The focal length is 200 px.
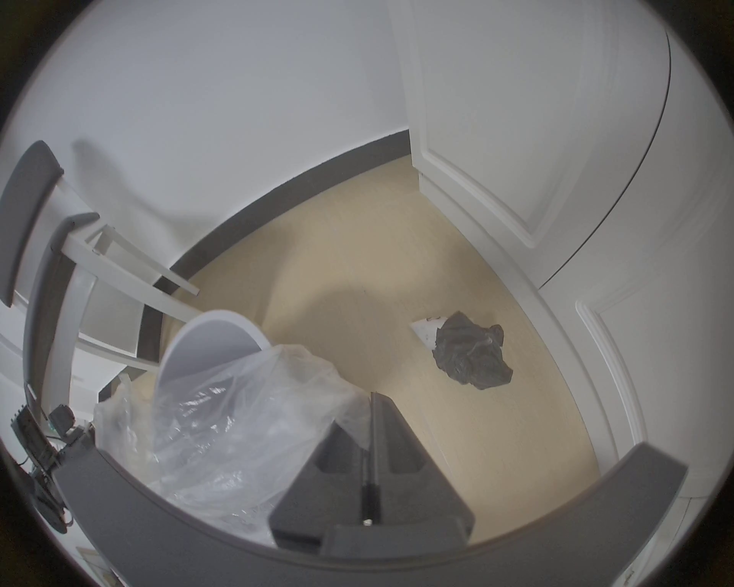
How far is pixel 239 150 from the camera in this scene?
397mm

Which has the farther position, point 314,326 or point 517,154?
point 314,326

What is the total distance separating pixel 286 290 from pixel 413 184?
1.513 ft

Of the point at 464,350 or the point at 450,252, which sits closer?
the point at 464,350

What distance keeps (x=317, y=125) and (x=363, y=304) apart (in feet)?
1.645

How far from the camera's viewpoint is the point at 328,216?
21.36 inches

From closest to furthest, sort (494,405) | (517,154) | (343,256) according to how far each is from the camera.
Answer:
1. (517,154)
2. (494,405)
3. (343,256)

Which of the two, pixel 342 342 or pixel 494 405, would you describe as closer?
pixel 494 405

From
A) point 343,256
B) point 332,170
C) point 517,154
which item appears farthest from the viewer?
point 332,170

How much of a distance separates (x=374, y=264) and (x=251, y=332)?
326 millimetres

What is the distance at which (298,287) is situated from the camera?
46.1cm

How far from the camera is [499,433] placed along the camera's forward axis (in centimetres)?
25.2

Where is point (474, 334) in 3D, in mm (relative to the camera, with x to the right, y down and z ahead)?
(110, 41, 184)

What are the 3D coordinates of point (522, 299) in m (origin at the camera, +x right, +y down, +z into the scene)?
(0.289, 0.008, 0.311)

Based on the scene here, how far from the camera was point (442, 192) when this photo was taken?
39.0 cm

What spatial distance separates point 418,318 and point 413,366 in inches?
3.58

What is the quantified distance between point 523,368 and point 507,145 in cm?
35.0

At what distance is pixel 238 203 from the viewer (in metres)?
0.520

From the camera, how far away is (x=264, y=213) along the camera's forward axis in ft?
1.913

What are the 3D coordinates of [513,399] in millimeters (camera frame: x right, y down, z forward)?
(254, 181, 269)

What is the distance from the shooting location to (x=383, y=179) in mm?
567

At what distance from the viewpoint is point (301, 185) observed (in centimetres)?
56.3

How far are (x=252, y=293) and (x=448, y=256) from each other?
50.1cm
